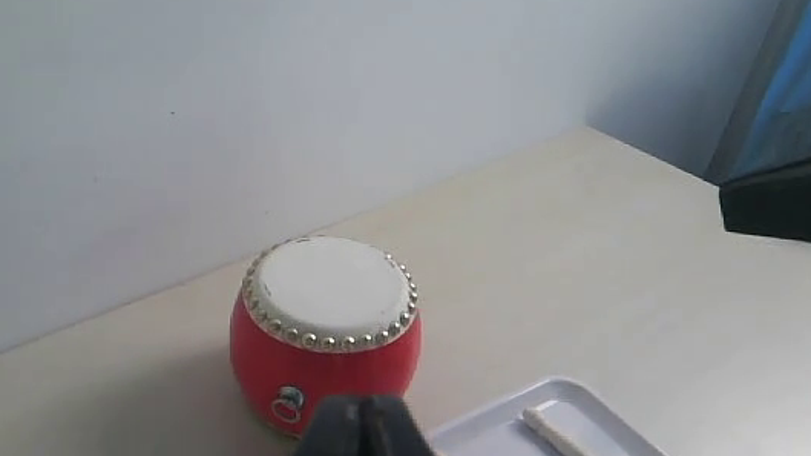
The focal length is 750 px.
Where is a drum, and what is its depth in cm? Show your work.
Pixel: (324, 321)
Opposite edges: (232, 362), (416, 290)
Apparent size = √((416 − 232)² + (362 − 290)²) = 198 px
True size ≈ 14.1 cm
Distance from the camera = focal length × true size ÷ apparent size = 750 × 14.1 ÷ 198 = 53.4 cm
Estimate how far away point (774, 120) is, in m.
1.802
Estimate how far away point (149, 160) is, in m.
0.588
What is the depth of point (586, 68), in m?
0.968
